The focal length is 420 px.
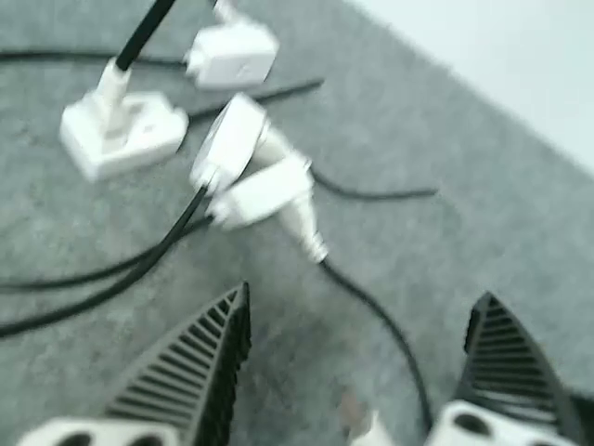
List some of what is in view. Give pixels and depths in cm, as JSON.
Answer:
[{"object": "outlet socket", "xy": [121, 135], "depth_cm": 18.1}]

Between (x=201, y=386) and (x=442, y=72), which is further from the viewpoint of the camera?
(x=442, y=72)

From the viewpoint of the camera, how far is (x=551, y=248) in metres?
0.392

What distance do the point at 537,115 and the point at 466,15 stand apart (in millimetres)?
152

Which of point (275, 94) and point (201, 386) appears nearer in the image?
point (201, 386)

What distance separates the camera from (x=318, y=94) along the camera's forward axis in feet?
1.008

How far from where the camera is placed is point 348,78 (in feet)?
1.099

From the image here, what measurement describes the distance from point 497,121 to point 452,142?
10.5cm

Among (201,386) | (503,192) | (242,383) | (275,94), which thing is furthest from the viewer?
(503,192)

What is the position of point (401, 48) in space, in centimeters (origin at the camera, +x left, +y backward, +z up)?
(-10.2, -40.1, 16.8)

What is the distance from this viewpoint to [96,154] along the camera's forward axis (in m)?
0.181

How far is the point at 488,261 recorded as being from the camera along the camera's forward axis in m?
0.331

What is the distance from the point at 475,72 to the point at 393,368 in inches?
13.18

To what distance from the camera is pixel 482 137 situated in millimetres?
411

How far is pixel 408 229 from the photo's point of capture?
29.8cm

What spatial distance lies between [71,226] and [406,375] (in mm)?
194

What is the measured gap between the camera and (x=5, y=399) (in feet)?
0.481

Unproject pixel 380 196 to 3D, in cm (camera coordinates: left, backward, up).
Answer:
(-6.1, -29.4, 2.0)
